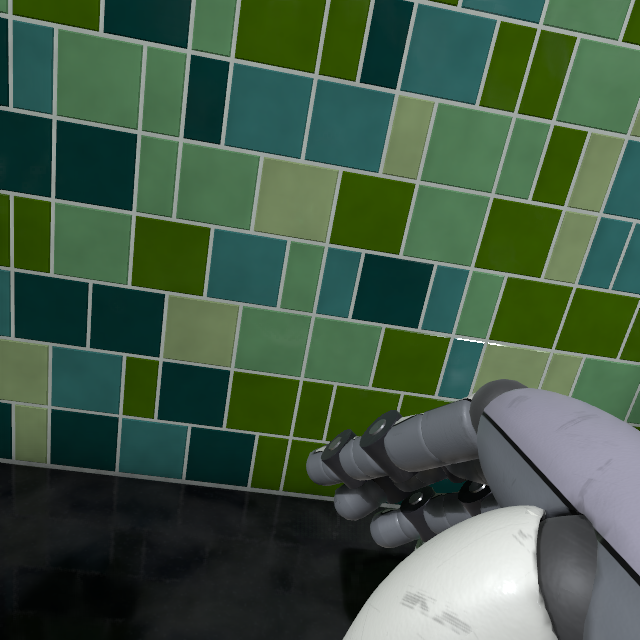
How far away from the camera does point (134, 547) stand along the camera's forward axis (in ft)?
1.237

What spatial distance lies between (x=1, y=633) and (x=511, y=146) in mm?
395

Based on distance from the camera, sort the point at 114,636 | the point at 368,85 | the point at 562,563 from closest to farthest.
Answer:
the point at 562,563 < the point at 114,636 < the point at 368,85

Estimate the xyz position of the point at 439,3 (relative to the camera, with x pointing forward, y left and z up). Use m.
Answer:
(0.336, -0.068, 0.179)

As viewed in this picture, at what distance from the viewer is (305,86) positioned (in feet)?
1.141

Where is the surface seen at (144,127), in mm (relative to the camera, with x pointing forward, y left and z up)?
(352, 104, 114)

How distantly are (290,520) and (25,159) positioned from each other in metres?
0.294

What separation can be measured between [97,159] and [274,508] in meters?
0.267

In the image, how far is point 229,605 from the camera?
34.9 cm

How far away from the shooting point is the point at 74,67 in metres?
0.338

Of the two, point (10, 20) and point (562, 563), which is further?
point (10, 20)

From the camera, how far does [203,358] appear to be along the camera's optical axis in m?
0.409

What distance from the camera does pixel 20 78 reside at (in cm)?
33.9

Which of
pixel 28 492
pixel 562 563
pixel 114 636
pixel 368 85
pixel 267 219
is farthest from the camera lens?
pixel 28 492

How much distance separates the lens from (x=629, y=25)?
1.128 ft

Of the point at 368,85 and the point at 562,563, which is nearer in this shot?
the point at 562,563

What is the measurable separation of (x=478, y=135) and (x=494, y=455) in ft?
0.998

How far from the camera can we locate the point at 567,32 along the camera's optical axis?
344 mm

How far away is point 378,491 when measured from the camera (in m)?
0.176

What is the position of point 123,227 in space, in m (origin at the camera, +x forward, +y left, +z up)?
(0.373, 0.123, 0.058)

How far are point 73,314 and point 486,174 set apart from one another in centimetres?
28.2

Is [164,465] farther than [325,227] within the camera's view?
Yes

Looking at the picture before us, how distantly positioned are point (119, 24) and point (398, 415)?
0.293 meters
